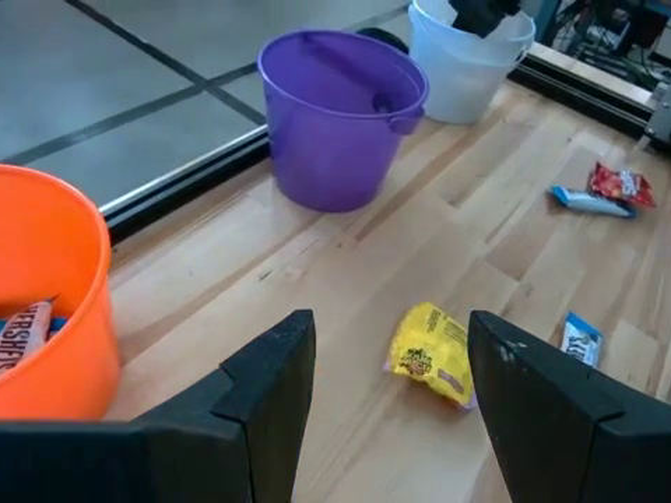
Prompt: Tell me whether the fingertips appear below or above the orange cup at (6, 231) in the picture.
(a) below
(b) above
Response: (a) below

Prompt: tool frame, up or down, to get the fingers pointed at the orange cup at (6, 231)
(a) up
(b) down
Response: (b) down

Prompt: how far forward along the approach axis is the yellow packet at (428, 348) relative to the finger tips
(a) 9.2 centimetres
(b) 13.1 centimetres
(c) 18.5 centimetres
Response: (c) 18.5 centimetres

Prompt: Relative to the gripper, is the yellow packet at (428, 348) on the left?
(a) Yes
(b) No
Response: (b) No

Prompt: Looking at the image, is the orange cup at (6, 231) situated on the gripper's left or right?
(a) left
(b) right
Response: (a) left

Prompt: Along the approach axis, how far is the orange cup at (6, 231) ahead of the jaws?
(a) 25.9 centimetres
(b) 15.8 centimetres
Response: (b) 15.8 centimetres

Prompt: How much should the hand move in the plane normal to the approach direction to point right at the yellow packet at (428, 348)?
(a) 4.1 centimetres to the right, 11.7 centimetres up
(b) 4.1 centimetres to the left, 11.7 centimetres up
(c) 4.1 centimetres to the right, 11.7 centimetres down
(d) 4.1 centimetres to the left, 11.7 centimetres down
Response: (c) 4.1 centimetres to the right, 11.7 centimetres down

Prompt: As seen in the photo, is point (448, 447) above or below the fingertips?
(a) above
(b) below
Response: (b) below

